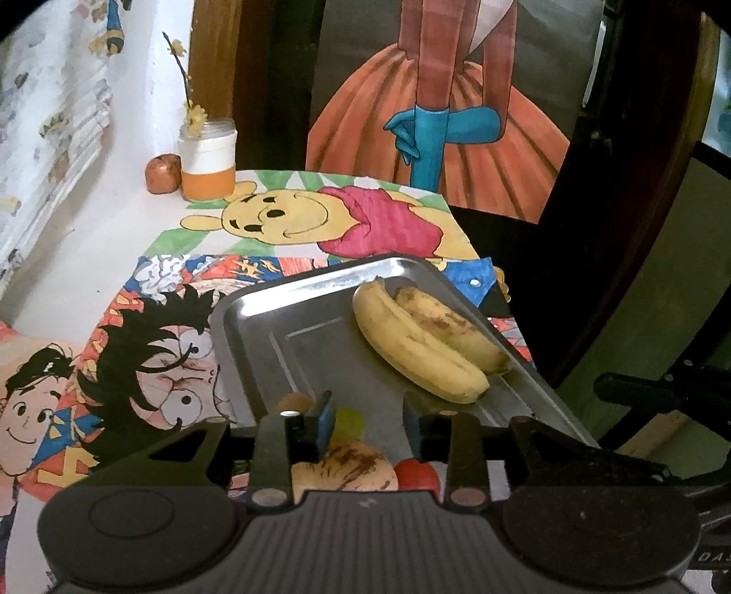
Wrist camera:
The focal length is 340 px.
<question>Tell me the distance from the viewpoint to the orange-and-white jar. Give it in centimeters.</question>
<answer>36.6</answer>
<question>How far off is the red fruit near 418,473 from whoever took this picture in centimeters?</question>
<answer>16.2</answer>
<question>Estimate the camera's range to the reddish apple near 162,173. Give it in centimeters.</question>
<answer>38.8</answer>
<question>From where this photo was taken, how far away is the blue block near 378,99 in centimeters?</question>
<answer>No blue block in view.</answer>
<question>Locate the steel tray and estimate the distance from the camera (centimeters).</question>
<answer>256,320, 25.9 cm</answer>
